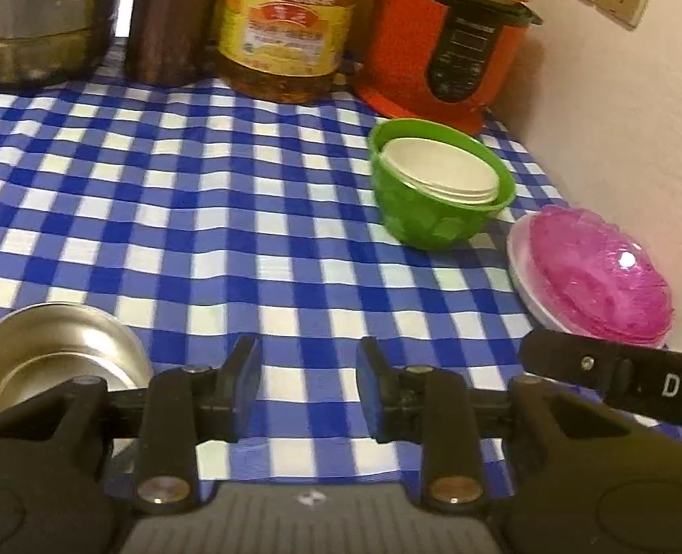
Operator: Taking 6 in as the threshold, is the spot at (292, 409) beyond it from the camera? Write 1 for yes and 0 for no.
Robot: 1
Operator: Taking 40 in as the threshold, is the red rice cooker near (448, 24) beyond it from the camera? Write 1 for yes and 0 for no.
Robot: 0
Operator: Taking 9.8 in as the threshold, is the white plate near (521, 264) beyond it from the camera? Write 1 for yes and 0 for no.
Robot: 1
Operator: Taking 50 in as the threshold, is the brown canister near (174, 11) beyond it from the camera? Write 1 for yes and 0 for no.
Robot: 0
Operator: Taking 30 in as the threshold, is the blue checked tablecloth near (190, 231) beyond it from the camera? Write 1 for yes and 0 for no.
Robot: 0
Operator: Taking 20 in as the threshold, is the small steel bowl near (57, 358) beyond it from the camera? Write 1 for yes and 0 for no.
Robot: 0
